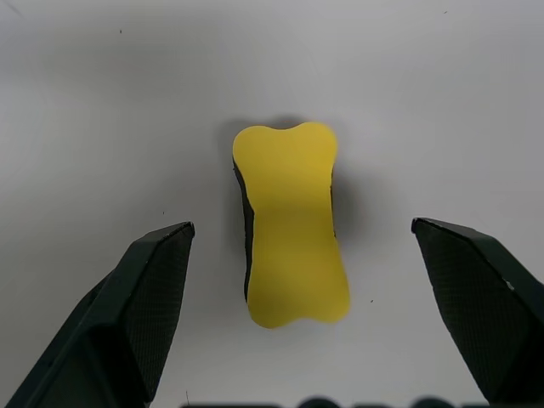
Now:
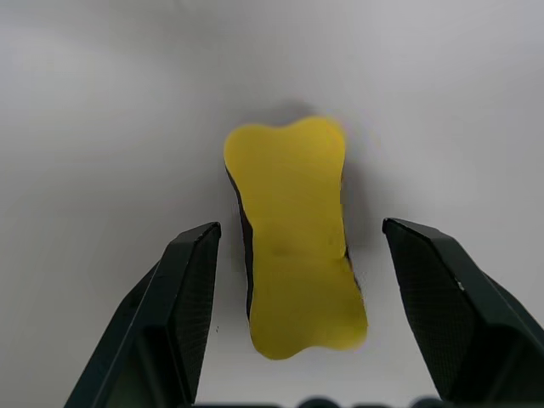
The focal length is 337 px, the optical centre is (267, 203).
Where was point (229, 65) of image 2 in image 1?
[75, 60]
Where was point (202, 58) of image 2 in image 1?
[51, 60]
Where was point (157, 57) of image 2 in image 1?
[11, 69]
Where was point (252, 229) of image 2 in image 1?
moved
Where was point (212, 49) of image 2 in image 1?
[58, 51]
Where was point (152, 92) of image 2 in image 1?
[15, 100]
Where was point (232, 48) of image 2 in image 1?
[75, 46]
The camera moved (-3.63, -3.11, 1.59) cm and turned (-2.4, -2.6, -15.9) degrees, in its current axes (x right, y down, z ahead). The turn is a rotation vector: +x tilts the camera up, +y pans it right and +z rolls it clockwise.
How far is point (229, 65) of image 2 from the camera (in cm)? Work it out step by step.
Match in image 1: (75, 60)
Lens distortion: small
With the camera's turn undone = (75, 60) rotated by (2.4, 2.6, 15.9) degrees = (139, 1)
Shift in x = 139 - 229 = -90 px
Pixels from centre = 139 - 267 = -128 px
Depth = (focal length * move right - pixels from centre * move ahead) / shift = (337 * (-3.63) - (-128) * 1.59) / (-90) = (-1223.31 - (-203.52)) / (-90) = -1019.79 / (-90) = 11.3 cm
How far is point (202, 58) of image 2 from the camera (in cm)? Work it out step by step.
Match in image 1: (51, 60)
Lens distortion: small
With the camera's turn undone = (51, 60) rotated by (2.4, 2.6, 15.9) degrees = (116, -5)
Shift in x = 116 - 202 = -86 px
Pixels from centre = 116 - 267 = -151 px
Depth = (focal length * move right - pixels from centre * move ahead) / shift = (337 * (-3.63) - (-151) * 1.59) / (-86) = (-1223.31 - (-240.09)) / (-86) = -983.22 / (-86) = 11.4 cm
